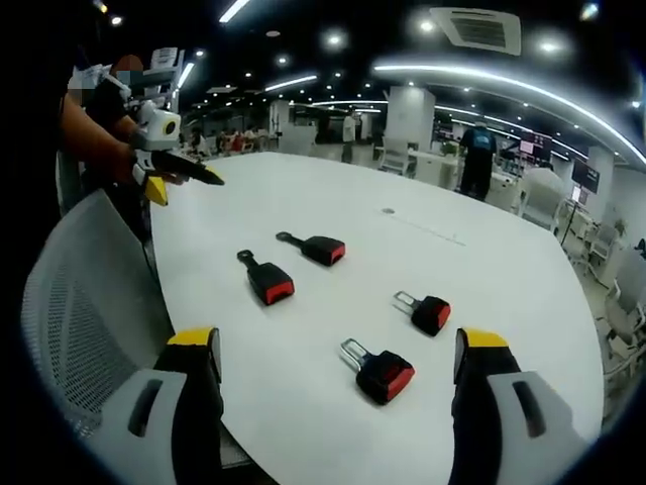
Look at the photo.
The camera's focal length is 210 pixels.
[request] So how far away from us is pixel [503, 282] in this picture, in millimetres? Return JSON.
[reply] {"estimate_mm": 337}
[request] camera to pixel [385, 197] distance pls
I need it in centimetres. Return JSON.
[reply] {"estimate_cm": 81.1}
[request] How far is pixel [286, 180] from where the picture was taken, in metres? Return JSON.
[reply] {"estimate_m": 1.014}
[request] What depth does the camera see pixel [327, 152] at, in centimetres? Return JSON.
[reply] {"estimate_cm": 499.8}
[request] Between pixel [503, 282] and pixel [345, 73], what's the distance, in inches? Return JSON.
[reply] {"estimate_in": 241.8}
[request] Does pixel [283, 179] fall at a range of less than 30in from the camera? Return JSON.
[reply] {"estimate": false}
